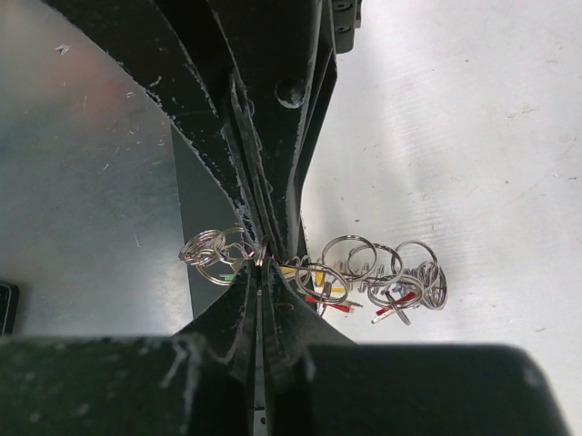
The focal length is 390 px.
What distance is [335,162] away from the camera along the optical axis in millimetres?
370

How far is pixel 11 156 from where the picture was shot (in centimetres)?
50.5

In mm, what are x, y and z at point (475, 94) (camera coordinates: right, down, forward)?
(155, -105, 342)

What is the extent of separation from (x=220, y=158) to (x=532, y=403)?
0.100m

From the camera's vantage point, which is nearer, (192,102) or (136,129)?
(192,102)

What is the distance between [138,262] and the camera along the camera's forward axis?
421 mm

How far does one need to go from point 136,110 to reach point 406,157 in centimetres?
30.7

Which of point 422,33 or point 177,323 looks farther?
point 177,323

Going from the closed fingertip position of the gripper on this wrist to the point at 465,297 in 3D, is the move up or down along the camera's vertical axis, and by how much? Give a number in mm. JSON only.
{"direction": "down", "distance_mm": 45}

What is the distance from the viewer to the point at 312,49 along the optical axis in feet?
0.283

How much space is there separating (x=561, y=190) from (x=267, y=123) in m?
0.299

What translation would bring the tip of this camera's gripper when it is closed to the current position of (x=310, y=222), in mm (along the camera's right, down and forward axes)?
(29, -15, 221)

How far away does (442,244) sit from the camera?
1.095ft

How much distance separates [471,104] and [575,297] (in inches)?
6.71

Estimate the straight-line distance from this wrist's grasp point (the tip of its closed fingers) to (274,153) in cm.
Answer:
5.1

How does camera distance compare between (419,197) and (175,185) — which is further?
(175,185)

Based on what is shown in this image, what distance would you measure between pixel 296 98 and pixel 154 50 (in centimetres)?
3.5

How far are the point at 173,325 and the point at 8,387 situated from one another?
395mm

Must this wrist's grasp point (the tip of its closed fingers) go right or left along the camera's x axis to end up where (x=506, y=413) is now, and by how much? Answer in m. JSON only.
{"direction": "right", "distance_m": 0.028}

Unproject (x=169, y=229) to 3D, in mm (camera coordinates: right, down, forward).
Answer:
(-131, 12, 414)

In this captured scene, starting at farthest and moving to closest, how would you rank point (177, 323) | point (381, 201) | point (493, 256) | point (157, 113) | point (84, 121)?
point (84, 121) > point (157, 113) > point (177, 323) > point (381, 201) > point (493, 256)

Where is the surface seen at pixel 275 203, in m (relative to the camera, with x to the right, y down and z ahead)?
(-0.006, -0.005, 0.131)

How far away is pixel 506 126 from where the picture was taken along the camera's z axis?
33.2 centimetres

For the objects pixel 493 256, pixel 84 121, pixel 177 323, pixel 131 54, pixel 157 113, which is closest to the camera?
pixel 131 54

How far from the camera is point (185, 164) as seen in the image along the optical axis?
0.418 meters

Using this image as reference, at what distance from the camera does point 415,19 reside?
1.200 feet

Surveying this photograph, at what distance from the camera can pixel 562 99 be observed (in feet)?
1.060
